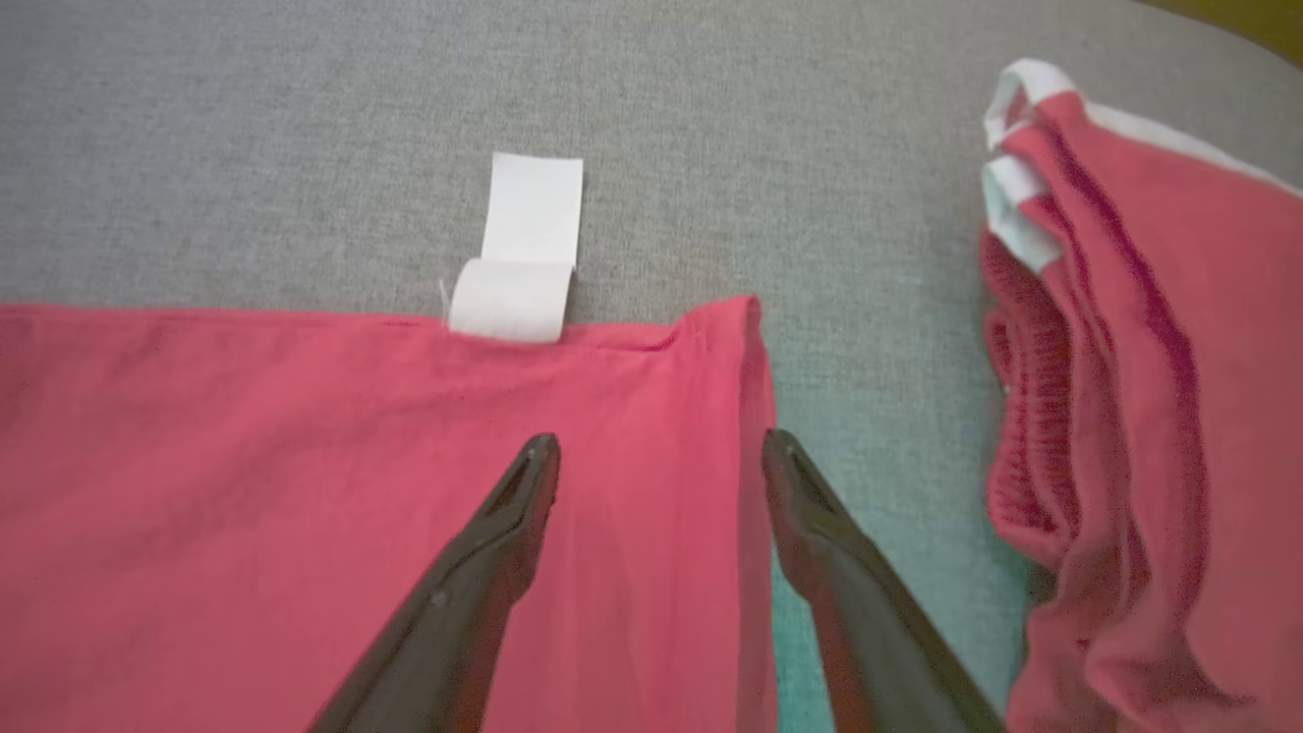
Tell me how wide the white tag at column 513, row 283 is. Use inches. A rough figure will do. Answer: 1 in
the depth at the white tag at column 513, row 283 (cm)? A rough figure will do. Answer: 12 cm
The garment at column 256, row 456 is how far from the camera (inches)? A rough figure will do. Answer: 5 in
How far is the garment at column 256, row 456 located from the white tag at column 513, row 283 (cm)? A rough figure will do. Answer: 7 cm
